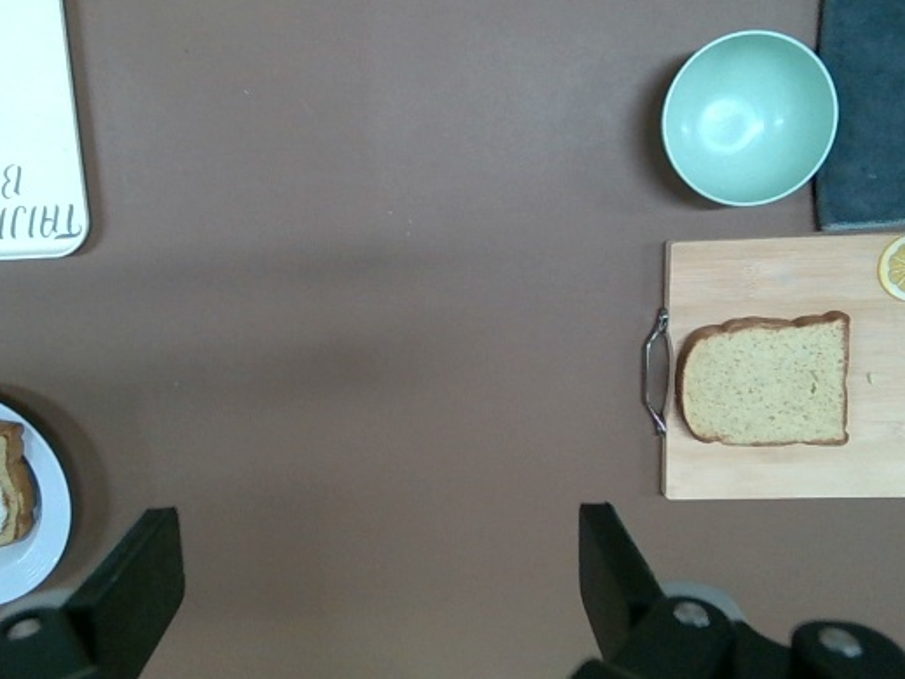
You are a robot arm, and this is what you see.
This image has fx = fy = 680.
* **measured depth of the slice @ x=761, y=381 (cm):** 58.4
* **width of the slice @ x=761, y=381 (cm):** 15.2
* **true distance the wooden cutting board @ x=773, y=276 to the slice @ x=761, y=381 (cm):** 9.2
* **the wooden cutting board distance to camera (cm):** 57.8
